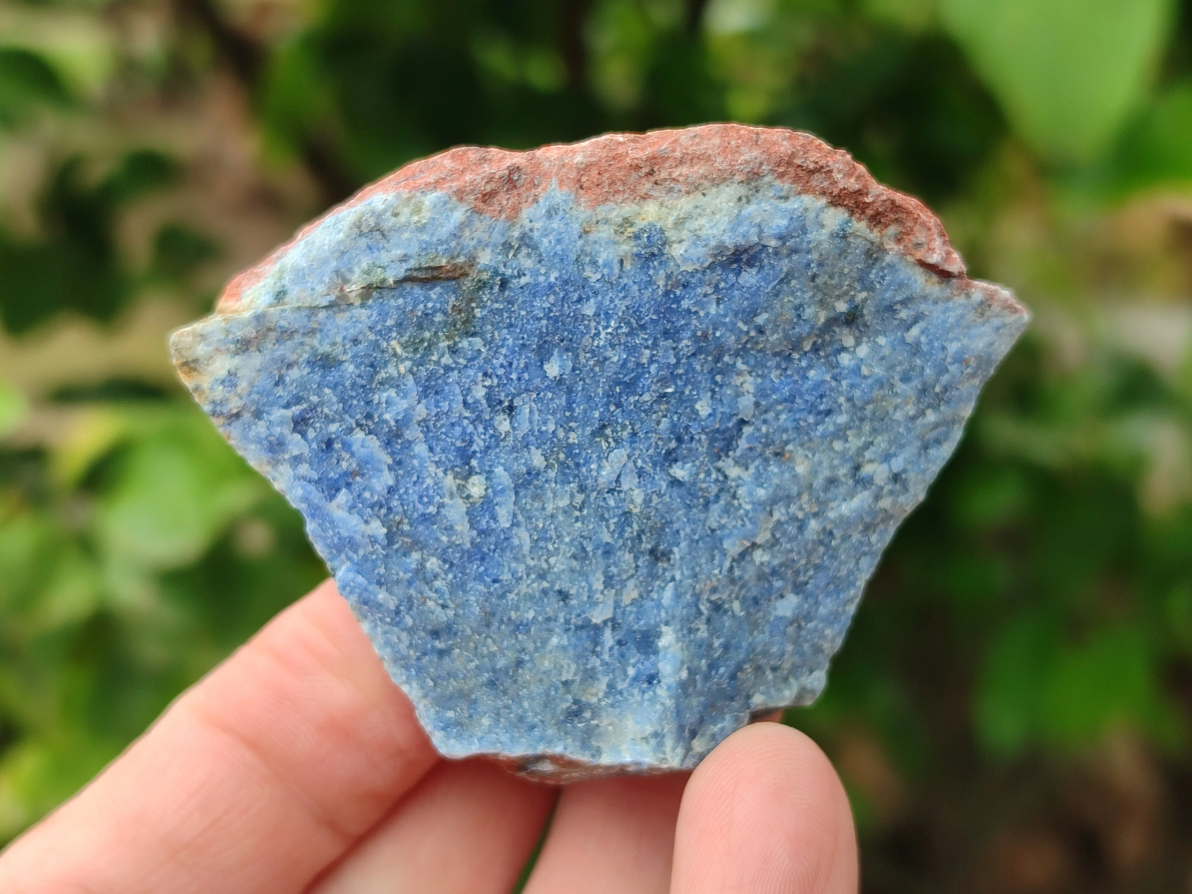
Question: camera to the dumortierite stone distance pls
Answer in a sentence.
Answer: From the viewpoint of this photo, the dumortierite stone is 134 mm away.

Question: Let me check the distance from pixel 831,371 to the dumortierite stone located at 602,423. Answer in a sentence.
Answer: The vector from pixel 831,371 to the dumortierite stone located at 602,423 has a length of 20 mm.

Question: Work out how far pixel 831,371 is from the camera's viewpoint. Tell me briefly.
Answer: The depth at pixel 831,371 is 136 mm.

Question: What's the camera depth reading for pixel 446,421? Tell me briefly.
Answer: Pixel 446,421 has a depth from the camera of 135 mm.

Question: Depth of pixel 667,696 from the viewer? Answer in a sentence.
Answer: From the viewpoint of this photo, pixel 667,696 is 137 mm away.

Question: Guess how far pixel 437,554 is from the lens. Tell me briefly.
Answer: Pixel 437,554 sits 138 mm from the camera.

